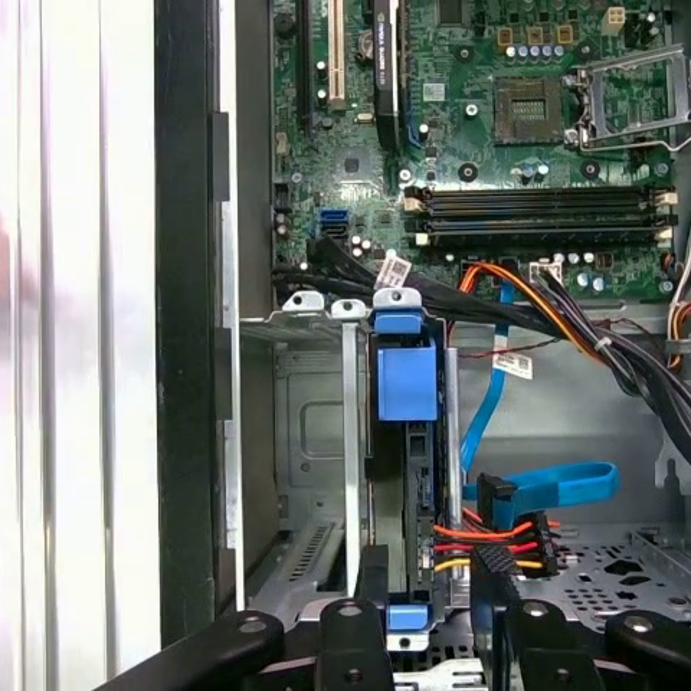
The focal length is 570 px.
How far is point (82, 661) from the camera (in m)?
0.37
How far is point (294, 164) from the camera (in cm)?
35.5
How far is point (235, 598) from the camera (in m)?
0.20
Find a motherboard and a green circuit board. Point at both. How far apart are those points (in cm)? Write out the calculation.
Motherboard: pixel (429, 115), depth: about 35.5 cm
Green circuit board: pixel (333, 164), depth: about 35.5 cm
Offset across the image: about 6.7 cm
Depth offset = 35.5 - 35.5 = 0.0 cm
Total distance = sqrt(offset across the image^2 + depth offset^2) = sqrt(6.7^2 + 0.0^2) = 6.7 cm
